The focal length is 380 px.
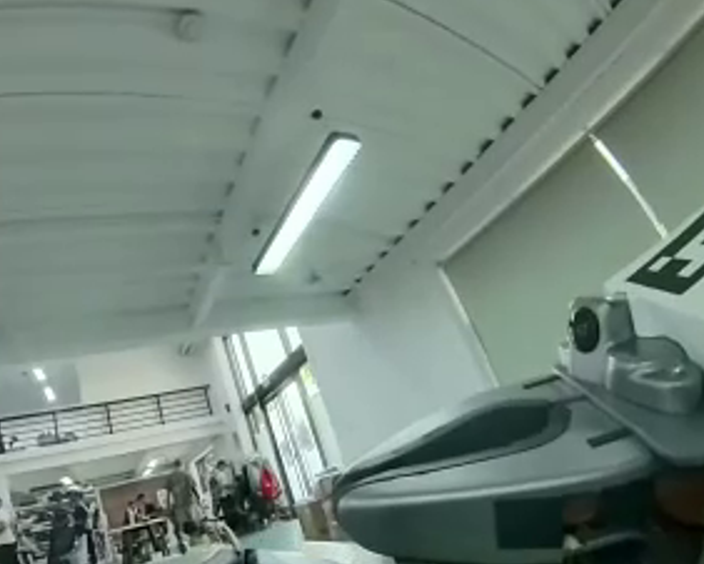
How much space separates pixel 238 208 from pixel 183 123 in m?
0.849

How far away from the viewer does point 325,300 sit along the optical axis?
4.871 m

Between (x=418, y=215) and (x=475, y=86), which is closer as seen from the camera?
(x=475, y=86)

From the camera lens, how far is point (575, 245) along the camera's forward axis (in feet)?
11.064

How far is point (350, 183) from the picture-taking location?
3.351 meters

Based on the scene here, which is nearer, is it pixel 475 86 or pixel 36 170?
pixel 36 170

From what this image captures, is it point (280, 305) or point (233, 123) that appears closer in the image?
point (233, 123)

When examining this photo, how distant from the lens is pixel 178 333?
12.260ft

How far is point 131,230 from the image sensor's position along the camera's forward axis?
2666mm

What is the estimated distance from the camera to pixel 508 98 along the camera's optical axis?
10.437ft

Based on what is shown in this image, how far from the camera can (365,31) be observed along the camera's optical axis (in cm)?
220.2

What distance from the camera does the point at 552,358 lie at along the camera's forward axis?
3518 mm

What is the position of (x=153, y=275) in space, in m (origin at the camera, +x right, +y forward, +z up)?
(-1.830, 3.234, 0.121)

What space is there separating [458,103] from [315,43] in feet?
4.808

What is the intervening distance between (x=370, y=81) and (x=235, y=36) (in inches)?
37.79

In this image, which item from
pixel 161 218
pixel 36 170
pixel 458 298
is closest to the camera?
pixel 36 170

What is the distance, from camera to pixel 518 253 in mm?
3748

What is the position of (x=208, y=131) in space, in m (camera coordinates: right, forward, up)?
(-0.868, 2.315, 1.012)

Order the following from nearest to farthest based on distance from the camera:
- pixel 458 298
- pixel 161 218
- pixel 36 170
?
pixel 36 170, pixel 161 218, pixel 458 298

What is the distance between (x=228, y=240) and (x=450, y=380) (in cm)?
275.5

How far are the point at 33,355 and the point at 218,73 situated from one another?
309.2 centimetres

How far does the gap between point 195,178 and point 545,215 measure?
3013 millimetres

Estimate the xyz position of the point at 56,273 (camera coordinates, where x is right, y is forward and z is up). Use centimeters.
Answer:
(-241.3, 254.5, 19.1)
